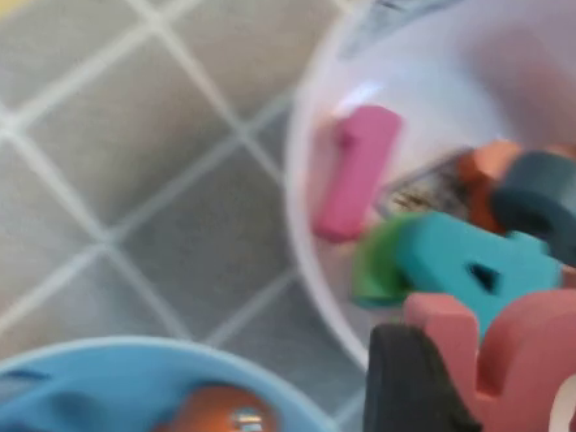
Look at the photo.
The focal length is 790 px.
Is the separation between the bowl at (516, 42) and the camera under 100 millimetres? Nope.
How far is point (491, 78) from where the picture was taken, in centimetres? The camera is 23.3 centimetres from point (491, 78).
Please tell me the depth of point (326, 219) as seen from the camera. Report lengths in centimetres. Around 20.5 centimetres.
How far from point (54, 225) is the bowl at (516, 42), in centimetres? Somewhere around 13.5 centimetres.
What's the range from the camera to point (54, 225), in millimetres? Around 199 millimetres.
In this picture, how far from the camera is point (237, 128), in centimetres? About 21.6 centimetres.
